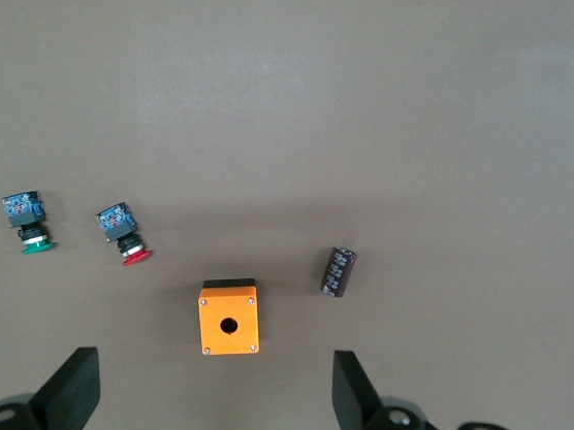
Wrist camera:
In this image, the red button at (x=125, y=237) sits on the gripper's left.
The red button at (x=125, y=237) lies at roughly 51.9 centimetres from the camera.
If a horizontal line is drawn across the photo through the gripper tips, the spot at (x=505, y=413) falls below it.
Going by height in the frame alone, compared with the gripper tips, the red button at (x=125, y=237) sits higher.
